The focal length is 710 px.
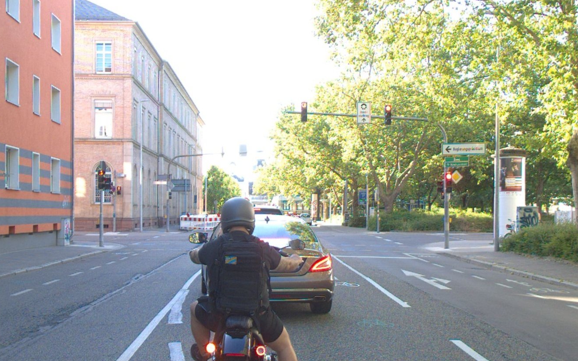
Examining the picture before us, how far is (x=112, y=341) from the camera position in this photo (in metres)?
8.22

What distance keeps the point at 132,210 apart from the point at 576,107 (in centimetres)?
3447

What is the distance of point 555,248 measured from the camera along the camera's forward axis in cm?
2185

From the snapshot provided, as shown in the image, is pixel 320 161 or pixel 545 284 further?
pixel 320 161

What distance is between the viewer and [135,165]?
49680 mm

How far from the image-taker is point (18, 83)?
80.1 feet

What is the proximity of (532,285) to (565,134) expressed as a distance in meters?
7.88

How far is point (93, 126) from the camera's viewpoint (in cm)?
4810

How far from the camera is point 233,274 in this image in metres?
4.83

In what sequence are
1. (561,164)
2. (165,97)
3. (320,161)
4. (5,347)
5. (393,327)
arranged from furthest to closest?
1. (320,161)
2. (165,97)
3. (561,164)
4. (393,327)
5. (5,347)

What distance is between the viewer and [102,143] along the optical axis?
48.0 m

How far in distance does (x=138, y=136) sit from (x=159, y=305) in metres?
40.9

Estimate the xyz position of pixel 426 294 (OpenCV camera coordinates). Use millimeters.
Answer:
(2592, 2055, 13391)

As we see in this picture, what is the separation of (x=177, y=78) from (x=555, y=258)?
50.4 metres

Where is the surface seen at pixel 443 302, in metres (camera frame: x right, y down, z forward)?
(2.65, 2.00, 12.16)

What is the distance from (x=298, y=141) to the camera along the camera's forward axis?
77823 mm

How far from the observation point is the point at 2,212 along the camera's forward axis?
22655mm

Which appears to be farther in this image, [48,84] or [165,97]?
[165,97]

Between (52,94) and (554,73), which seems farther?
(52,94)

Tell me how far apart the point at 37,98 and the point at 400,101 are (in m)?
28.8

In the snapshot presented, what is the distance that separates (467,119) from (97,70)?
2627 centimetres

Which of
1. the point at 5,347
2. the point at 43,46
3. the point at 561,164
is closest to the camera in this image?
the point at 5,347

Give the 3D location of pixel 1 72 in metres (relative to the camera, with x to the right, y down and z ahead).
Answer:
(-9.21, -3.32, 22.68)
